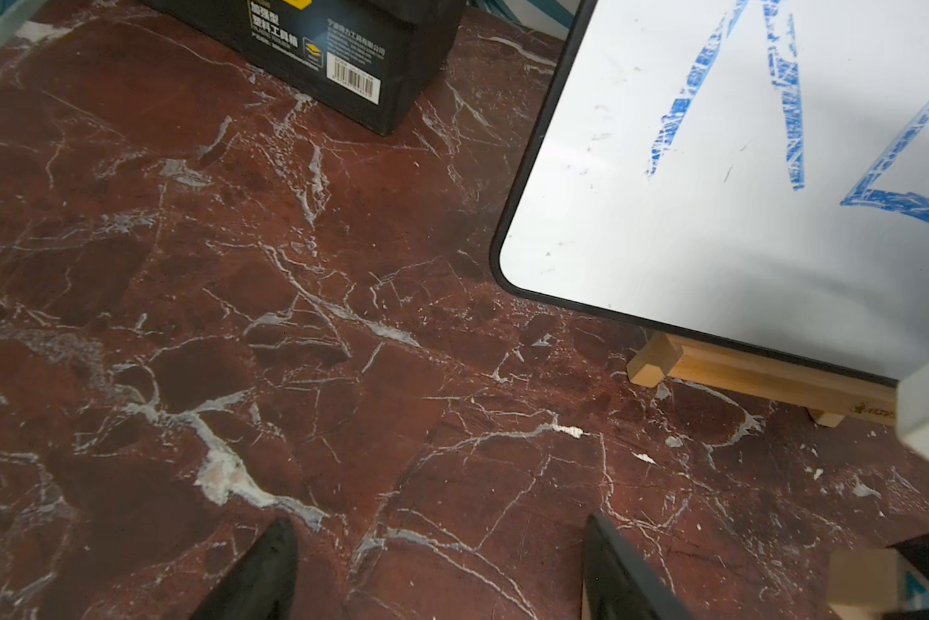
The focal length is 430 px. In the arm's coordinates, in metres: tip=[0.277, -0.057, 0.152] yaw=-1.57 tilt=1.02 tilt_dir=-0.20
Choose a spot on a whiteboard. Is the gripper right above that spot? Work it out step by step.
Whiteboard: pixel (782, 180)
Spot straight below the gripper: (354, 543)
Offset right in the picture ~ 0.176 m
Offset up in the picture ~ 0.144 m
Picture right, in the arm's axes = (cos(yaw), sin(yaw)) = (cos(-1.57), sin(-1.57)) = (0.001, -1.000)
Picture up, in the arm's axes = (-sin(yaw), cos(yaw)) = (1.000, 0.001)
Move = offset right * picture right + offset up * picture up = 0.176 * (0.001, -1.000) + 0.144 * (1.000, 0.001) = (0.144, -0.176) m
Goal = tip + move = (0.277, -0.057) + (0.144, -0.176) = (0.421, -0.233) m
Distance to move = sqrt(0.144**2 + (-0.176)**2) = 0.227 m
Lined up (within 0.02 m)? 0.227 >= 0.02, so no
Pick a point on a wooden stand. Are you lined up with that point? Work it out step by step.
Wooden stand: pixel (837, 397)
Spot straight below the gripper: (354, 543)
Offset right in the picture ~ 0.282 m
Offset up in the picture ~ 0.073 m
Picture right, in the arm's axes = (cos(yaw), sin(yaw)) = (cos(-1.57), sin(-1.57)) = (0.001, -1.000)
Picture up, in the arm's axes = (-sin(yaw), cos(yaw)) = (1.000, 0.001)
Move = offset right * picture right + offset up * picture up = 0.282 * (0.001, -1.000) + 0.073 * (1.000, 0.001) = (0.073, -0.282) m
Goal = tip + move = (0.277, -0.057) + (0.073, -0.282) = (0.350, -0.339) m
Distance to move = sqrt(0.073**2 + (-0.282)**2) = 0.291 m
Lined up (within 0.02 m)? 0.291 >= 0.02, so no
